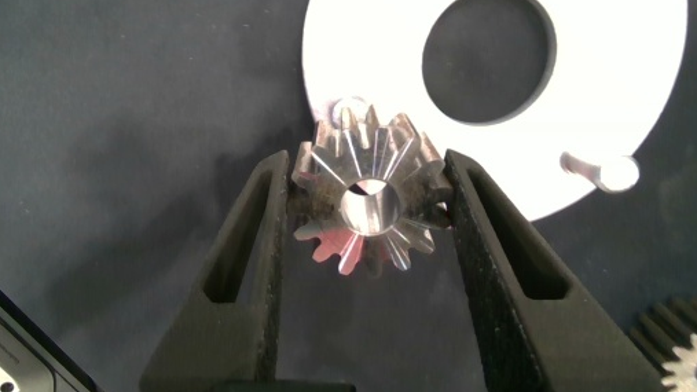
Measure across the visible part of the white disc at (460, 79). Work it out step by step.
True size ≈ 13.5 cm
Edges: (305, 79), (674, 79)
Apparent size = 674 - 305 = 369 px
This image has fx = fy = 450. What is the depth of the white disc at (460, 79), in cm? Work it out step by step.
Depth = focal length * true size / apparent size = 450 * 13.5 / 369 = 16.5 cm
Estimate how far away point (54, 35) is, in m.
0.176
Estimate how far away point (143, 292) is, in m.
0.214
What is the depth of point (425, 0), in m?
0.157
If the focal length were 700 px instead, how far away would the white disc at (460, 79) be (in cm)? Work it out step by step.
Depth = focal length * true size / apparent size = 700 * 13.5 / 369 = 25.6 cm
